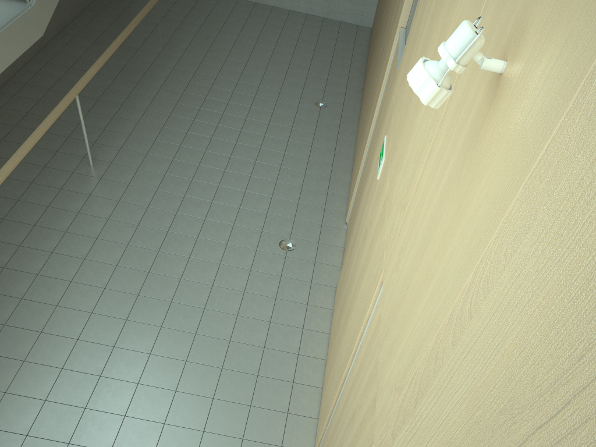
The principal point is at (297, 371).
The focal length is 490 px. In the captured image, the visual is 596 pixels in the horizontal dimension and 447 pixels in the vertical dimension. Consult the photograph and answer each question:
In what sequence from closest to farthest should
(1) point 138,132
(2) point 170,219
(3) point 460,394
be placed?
1. (3) point 460,394
2. (2) point 170,219
3. (1) point 138,132

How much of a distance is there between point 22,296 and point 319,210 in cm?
333

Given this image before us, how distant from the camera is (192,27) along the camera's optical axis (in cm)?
822

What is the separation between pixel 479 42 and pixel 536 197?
1.70 ft

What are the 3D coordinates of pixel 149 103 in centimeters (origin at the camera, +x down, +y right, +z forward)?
(-363, -201, 670)

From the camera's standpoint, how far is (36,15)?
172 inches

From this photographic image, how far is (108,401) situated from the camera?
4050 millimetres

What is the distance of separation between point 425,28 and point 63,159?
4.70 m

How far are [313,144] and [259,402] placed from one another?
164 inches

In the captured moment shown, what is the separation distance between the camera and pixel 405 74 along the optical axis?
301 cm

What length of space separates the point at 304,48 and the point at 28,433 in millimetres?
7819

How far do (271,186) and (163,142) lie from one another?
5.00 feet

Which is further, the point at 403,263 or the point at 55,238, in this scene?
the point at 55,238

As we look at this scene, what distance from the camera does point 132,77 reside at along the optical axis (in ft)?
23.1

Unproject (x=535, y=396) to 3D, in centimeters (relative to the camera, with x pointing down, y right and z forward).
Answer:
(4, 36, 75)

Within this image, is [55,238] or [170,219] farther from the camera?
[170,219]

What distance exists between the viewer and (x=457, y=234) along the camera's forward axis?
1.31 meters

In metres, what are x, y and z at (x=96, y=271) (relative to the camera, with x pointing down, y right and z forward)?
(-0.98, -1.97, 4.84)

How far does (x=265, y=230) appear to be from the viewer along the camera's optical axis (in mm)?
5547

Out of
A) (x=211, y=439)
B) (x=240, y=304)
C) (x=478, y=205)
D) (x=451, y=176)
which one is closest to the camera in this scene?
(x=478, y=205)

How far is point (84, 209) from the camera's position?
5.32 m

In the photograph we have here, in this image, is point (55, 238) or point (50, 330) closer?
point (50, 330)

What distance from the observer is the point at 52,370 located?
414cm
